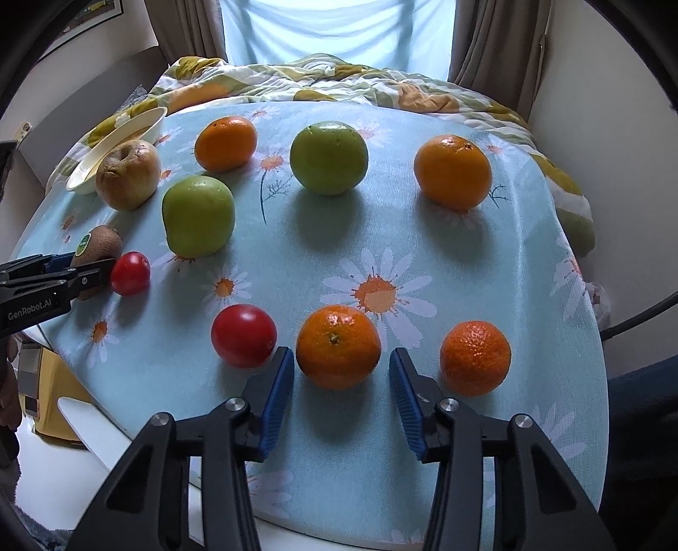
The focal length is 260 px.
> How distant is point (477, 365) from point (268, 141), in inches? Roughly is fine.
10
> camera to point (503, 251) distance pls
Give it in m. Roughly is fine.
0.16
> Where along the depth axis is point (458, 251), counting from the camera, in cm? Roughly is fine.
16
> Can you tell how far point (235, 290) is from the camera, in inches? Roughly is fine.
6
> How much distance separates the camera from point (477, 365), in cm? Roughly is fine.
10
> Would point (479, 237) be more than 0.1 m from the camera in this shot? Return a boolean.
true
